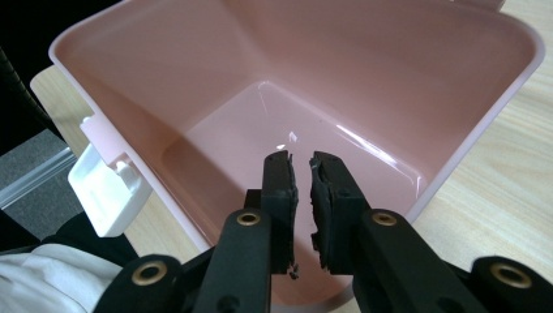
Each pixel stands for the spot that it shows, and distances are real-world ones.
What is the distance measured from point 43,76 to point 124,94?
268mm

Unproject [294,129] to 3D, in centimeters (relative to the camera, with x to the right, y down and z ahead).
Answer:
(1.7, -2.5, 26.9)

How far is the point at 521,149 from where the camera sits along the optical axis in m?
0.226

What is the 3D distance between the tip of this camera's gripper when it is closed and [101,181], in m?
0.091

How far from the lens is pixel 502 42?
0.125 m

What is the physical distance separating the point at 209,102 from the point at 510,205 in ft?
0.871

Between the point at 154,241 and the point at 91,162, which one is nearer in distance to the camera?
the point at 91,162

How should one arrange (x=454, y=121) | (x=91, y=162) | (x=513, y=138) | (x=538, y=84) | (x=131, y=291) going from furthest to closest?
1. (x=538, y=84)
2. (x=513, y=138)
3. (x=454, y=121)
4. (x=91, y=162)
5. (x=131, y=291)

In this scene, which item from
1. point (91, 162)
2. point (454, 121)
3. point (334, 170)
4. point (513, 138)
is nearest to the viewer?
point (334, 170)

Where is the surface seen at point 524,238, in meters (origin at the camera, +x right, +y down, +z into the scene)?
(0.167, 0.055, 0.189)

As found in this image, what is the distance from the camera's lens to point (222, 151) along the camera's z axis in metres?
0.266

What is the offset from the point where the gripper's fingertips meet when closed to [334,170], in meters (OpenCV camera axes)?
(0.009, -0.002, -0.025)

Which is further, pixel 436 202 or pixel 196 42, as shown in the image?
pixel 196 42

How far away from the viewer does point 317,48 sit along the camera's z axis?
0.228 m

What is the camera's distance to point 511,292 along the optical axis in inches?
2.00

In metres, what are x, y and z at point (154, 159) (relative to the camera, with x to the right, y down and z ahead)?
(-0.114, 0.004, 0.265)

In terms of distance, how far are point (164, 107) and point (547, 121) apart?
0.328 metres

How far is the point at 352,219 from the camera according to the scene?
2.97 inches

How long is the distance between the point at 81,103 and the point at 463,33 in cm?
38.2

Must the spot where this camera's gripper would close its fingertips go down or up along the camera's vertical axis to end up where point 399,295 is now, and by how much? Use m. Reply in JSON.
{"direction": "down", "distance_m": 0.019}

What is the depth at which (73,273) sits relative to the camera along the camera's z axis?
239 mm

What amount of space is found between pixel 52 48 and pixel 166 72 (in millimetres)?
81

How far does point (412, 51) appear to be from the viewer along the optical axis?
0.537 ft

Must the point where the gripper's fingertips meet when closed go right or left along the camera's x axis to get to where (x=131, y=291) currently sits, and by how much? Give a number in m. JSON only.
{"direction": "left", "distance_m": 0.035}

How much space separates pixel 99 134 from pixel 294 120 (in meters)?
0.184

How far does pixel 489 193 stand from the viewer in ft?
0.686
